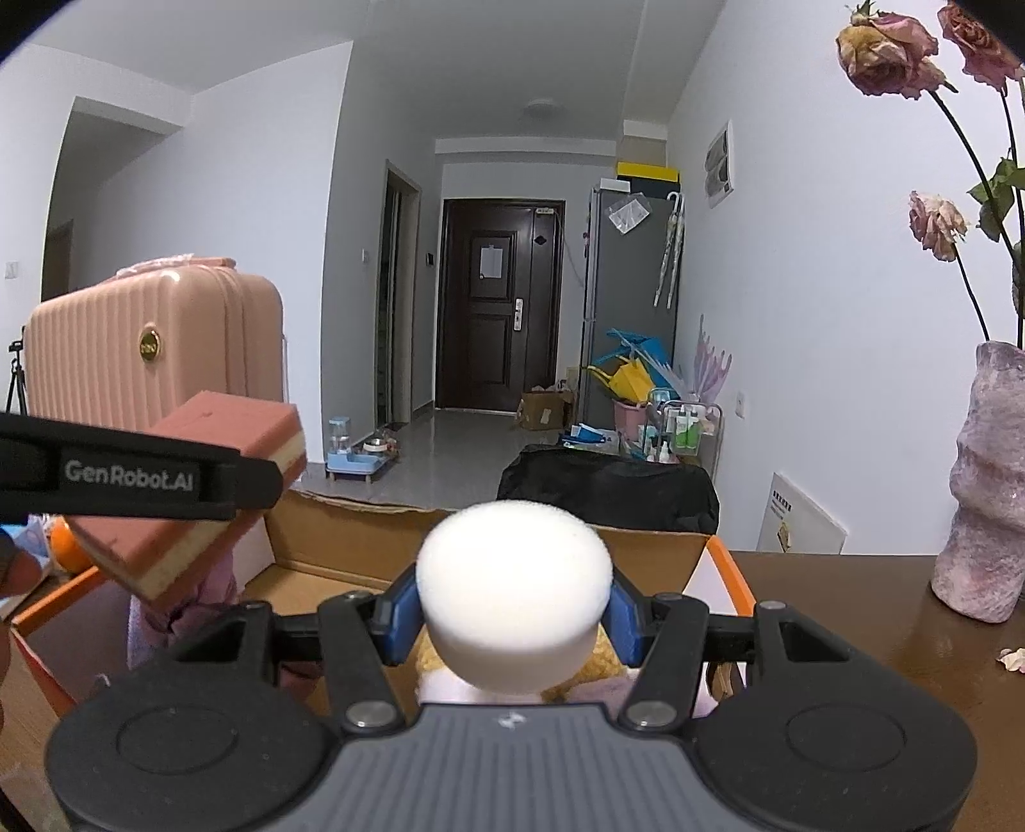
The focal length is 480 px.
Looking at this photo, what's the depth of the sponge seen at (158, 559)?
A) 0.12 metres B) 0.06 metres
A)
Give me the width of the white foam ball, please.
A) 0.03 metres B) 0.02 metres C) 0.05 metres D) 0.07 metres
C)
